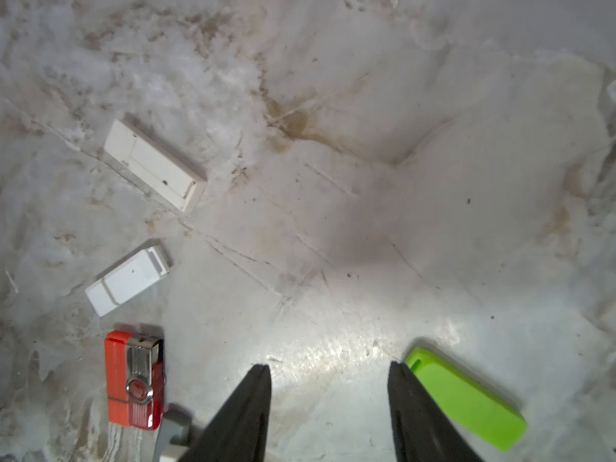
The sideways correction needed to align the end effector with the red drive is 11.6 centimetres left.
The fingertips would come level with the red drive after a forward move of 3.9 centimetres.
